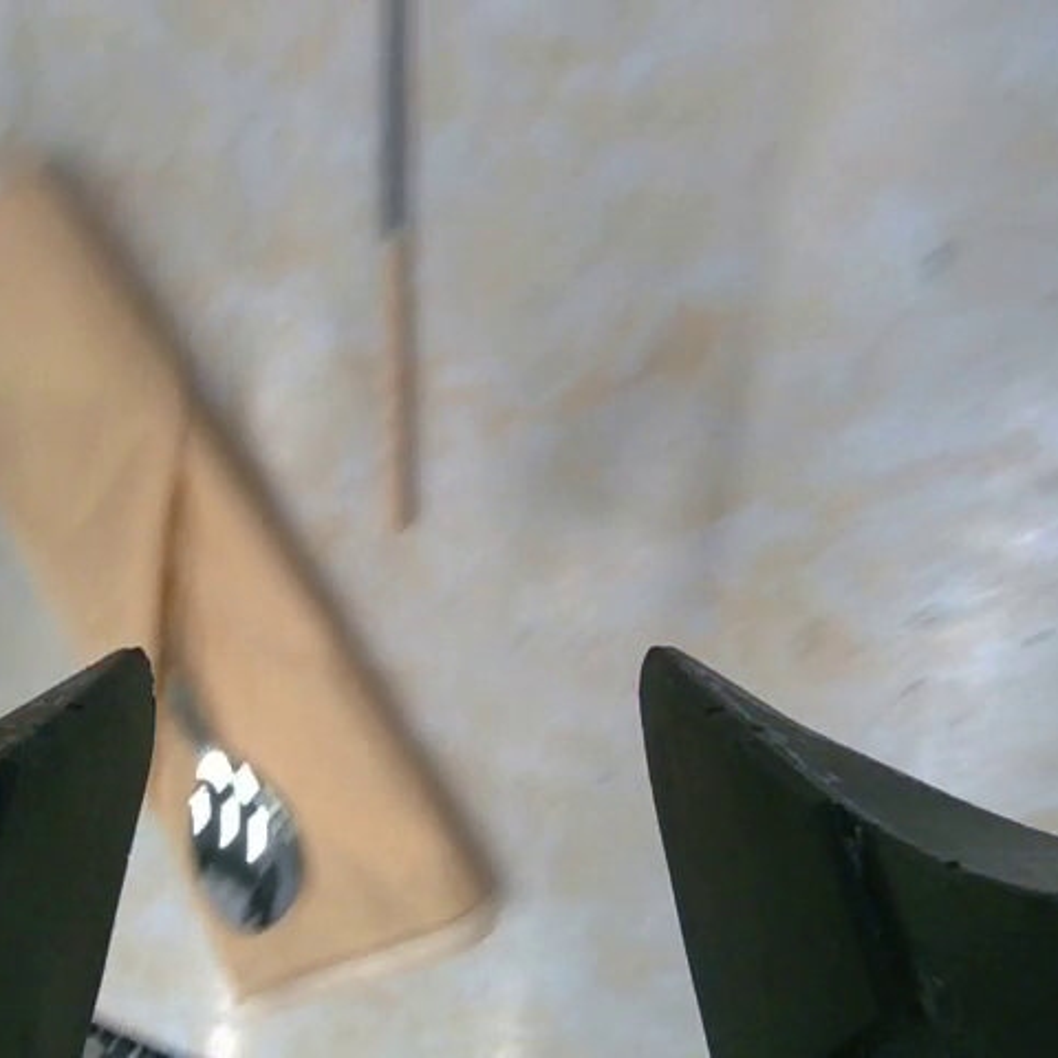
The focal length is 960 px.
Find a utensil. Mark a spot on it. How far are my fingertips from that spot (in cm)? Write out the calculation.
Where the fingertips would meet: pixel (396, 667), depth ≈ 14.9 cm
Utensil: pixel (243, 827), depth ≈ 28.8 cm
Forward = object depth - fingertip depth = 28.8 - 14.9 = 13.9 cm
Right of the fingertips ≈ -5.0 cm
Down from the fingertips ≈ 6.8 cm
Straight-line distance = √(forward² + right² + down²) = √(13.9² + (-5.0)² + 6.8²) = 16.3 cm
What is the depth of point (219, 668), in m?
0.29
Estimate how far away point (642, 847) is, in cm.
26.6
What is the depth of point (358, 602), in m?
0.28
